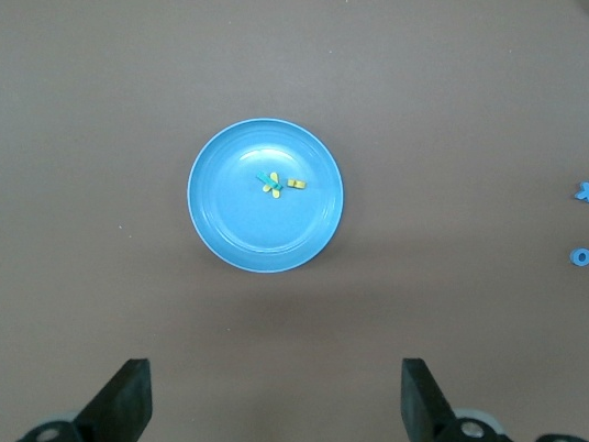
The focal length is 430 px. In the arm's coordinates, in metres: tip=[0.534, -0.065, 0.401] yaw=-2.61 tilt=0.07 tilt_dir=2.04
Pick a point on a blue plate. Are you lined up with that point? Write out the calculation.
Blue plate: at (260, 232)
Spot straight below the gripper: (298, 205)
Error right in the image ~ -0.050 m
Error up in the image ~ -0.034 m
Image right, in the arm's axes = (cos(yaw), sin(yaw)) = (cos(-2.61), sin(-2.61)) = (-0.862, -0.507)
Image up, in the arm's axes = (-sin(yaw), cos(yaw)) = (0.507, -0.862)
Move = error right * image right + error up * image up = -0.050 * (-0.862, -0.507) + (-0.034) * (0.507, -0.862) = (0.026, 0.055) m
Target = tip + move = (0.534, -0.065) + (0.026, 0.055) = (0.560, -0.010) m
Distance to move = sqrt(0.026**2 + 0.055**2) = 0.061 m
Lined up (within 0.02 m)? 0.061 >= 0.02, so no
